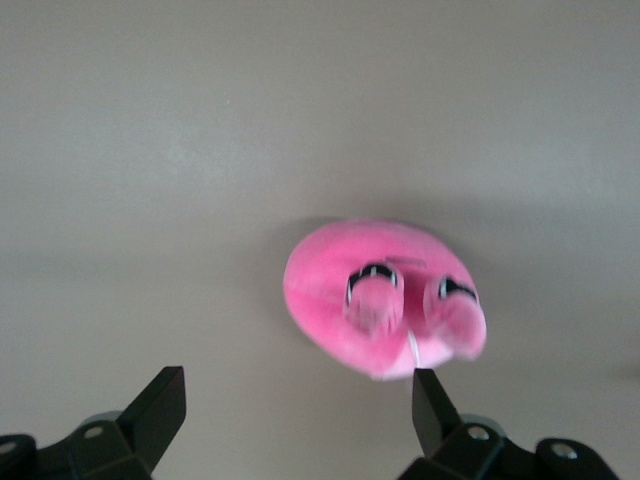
What distance is there between point (140, 287) and point (439, 142), in centimetres? No need to be exact. Leave out the unit.
Answer: 39
What distance is there between point (352, 138) and point (209, 154), in centimetres? No need to be exact. Leave out the unit.
Answer: 16
What distance is there between point (230, 49) and point (320, 441), in centimetres? No need to be exact. Leave out the unit.
Answer: 48
